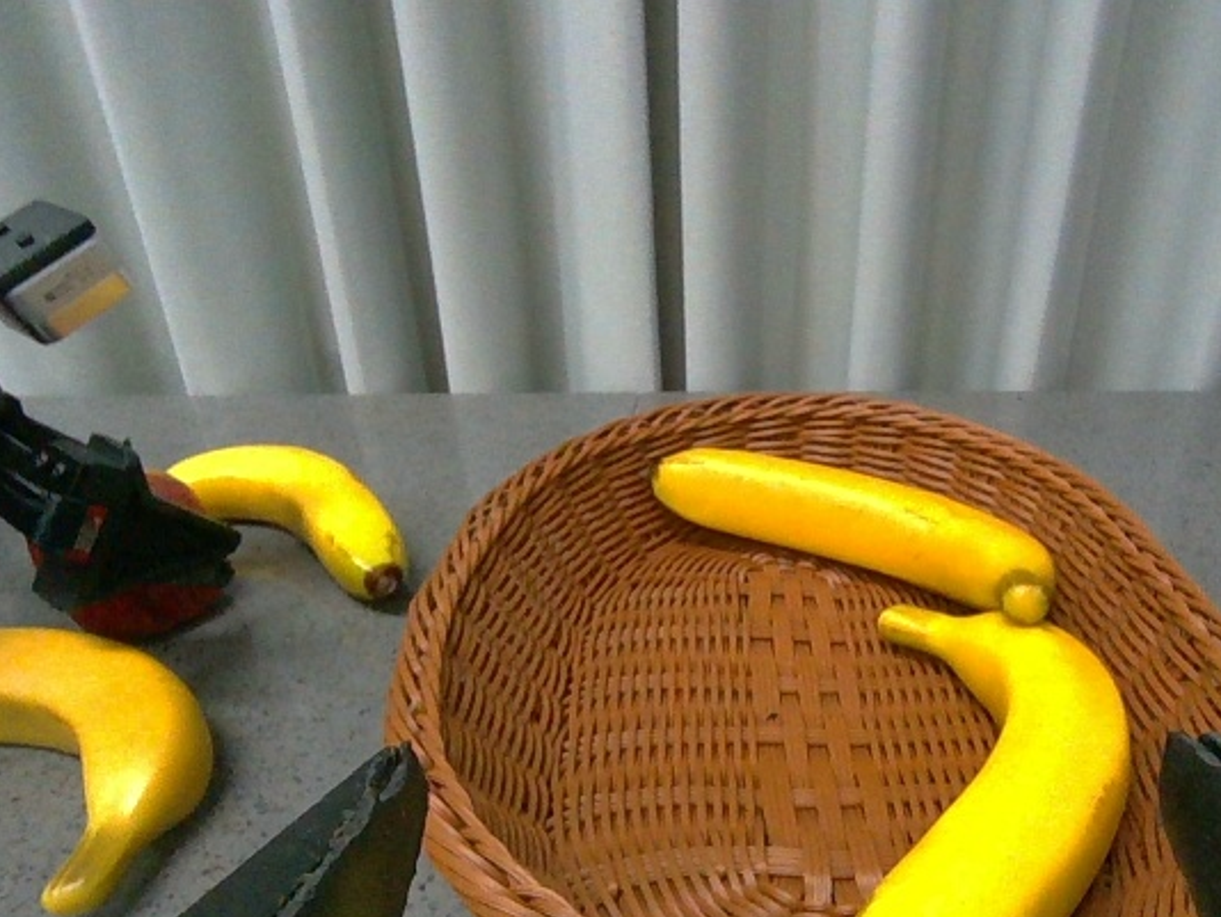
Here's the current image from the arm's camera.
Looking at the picture, what's the actual width of the long banana at (911, 533)?
Answer: I'd say 1.5 inches.
Measure longest side of the long banana at (911, 533).
Answer: Looks like 6.9 inches.
